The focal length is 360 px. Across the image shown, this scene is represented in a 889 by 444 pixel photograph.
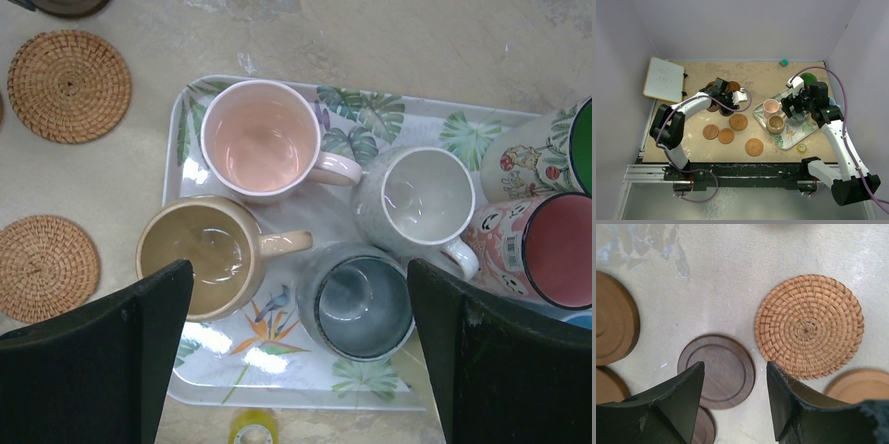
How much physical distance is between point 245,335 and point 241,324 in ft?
0.04

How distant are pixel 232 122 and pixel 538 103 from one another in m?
0.34

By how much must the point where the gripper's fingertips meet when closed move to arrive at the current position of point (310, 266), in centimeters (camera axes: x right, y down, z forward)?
(0.9, 1.8, 16.2)

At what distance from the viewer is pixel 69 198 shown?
0.34 m

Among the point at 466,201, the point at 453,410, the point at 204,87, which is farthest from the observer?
the point at 204,87

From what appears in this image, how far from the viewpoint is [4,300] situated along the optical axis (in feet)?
1.06

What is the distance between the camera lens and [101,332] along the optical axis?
8.3 centimetres

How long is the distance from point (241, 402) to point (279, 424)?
4.8 cm

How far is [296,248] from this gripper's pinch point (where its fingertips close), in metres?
0.13

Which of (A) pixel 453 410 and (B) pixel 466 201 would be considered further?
(B) pixel 466 201

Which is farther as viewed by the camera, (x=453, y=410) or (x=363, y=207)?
(x=363, y=207)

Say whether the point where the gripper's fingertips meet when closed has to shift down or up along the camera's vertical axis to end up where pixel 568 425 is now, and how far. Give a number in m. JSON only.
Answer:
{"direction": "down", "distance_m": 0.020}

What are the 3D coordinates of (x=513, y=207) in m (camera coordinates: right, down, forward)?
(0.167, -0.015, 0.284)

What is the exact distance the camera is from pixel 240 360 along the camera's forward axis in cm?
34.8

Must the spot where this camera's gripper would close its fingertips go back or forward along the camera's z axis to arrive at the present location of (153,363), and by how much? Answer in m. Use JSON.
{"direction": "back", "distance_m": 0.039}

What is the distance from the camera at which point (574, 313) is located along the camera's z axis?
29.7 centimetres

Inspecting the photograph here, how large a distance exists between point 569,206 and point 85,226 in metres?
0.41

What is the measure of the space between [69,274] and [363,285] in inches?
10.79

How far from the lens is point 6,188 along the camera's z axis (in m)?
0.33

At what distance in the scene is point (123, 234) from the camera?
0.34 metres

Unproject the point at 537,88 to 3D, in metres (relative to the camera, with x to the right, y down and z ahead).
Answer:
(0.263, -0.154, 0.400)

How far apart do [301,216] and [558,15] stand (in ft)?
1.23

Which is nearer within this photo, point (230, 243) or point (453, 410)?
point (453, 410)

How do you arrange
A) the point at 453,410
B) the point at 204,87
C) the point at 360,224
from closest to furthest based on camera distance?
the point at 453,410 → the point at 360,224 → the point at 204,87

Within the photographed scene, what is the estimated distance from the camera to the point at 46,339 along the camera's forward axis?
0.07 metres

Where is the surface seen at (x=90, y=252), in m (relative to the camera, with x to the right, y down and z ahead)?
(-0.197, 0.023, 0.335)

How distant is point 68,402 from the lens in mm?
71
